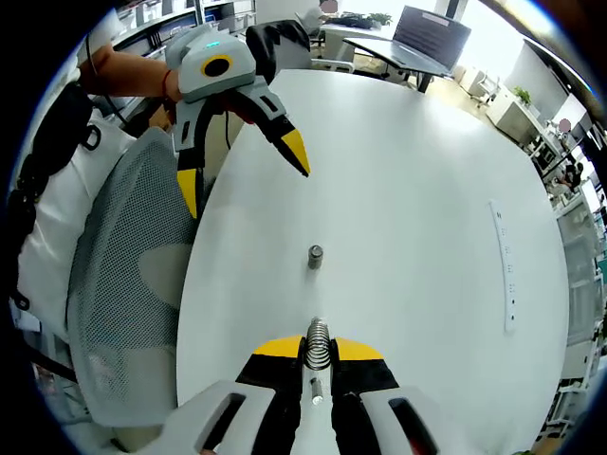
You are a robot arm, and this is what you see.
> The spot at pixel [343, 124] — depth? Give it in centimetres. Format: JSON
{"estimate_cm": 36}
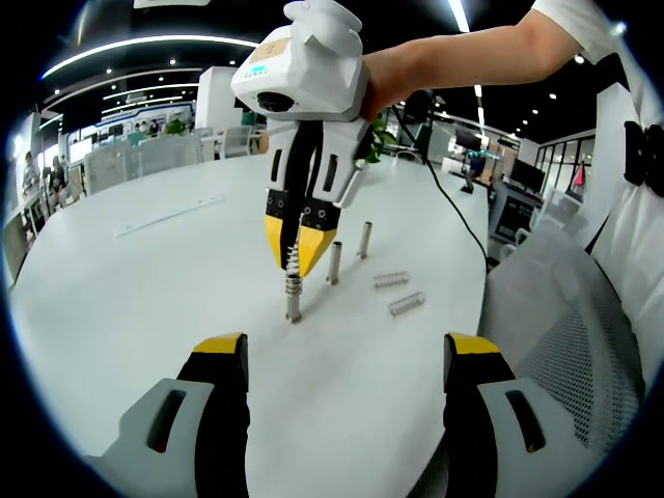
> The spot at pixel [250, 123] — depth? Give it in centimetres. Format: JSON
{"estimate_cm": 334}
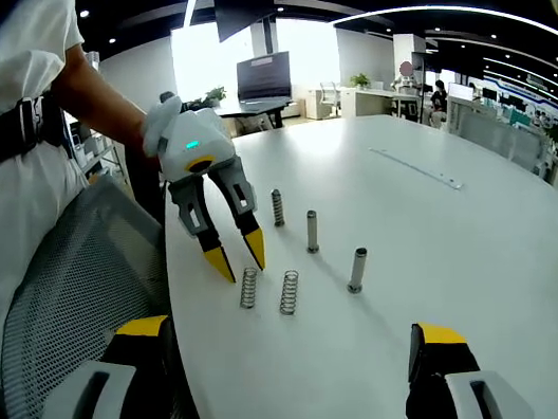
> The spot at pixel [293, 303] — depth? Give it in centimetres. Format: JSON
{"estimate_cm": 22}
